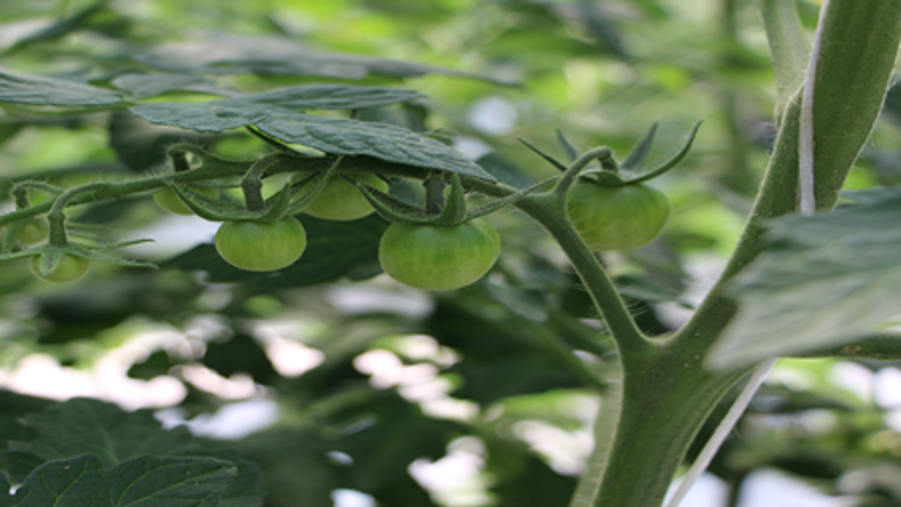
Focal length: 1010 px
- What's the depth to the tomato calyx at (438, 202)? Round it. Reply in plain English.
- The photo places the tomato calyx at (438, 202) at a depth of 8 inches.
- what depth is the green tomato at (438, 254) at
Round it. Reply in plain English.
- The green tomato at (438, 254) lies at roughly 8 inches from the camera.
- Estimate depth: the spot at pixel (838, 282). Round it. Reply in plain English.
- In camera coordinates, the spot at pixel (838, 282) has a depth of 6 inches.
- Depth order question: does the spot at pixel (410, 254) come after the spot at pixel (836, 272) going away from the camera?
- yes
- From this vantage point, how far off is the spot at pixel (860, 6)? Round it. Reply in plain English.
- The spot at pixel (860, 6) appears at a camera distance of 8 inches.
